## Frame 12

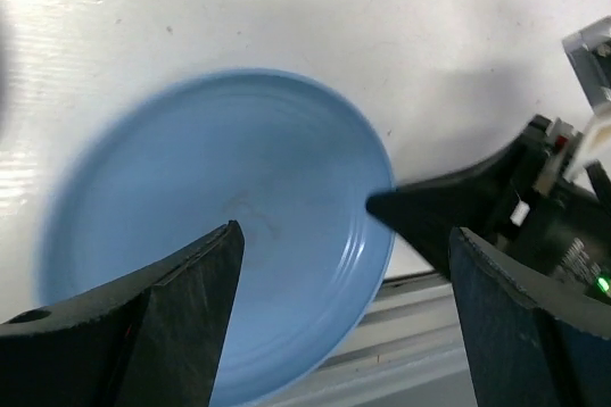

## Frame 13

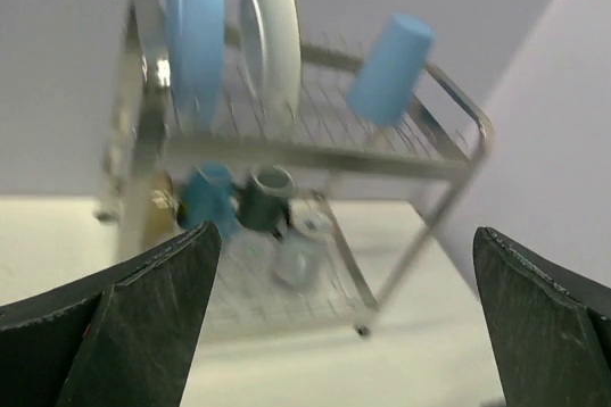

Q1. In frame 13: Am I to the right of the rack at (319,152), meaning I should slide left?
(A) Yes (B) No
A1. A

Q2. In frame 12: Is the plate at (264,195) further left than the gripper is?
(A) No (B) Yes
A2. B

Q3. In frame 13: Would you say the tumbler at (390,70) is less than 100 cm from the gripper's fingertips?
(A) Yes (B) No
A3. A

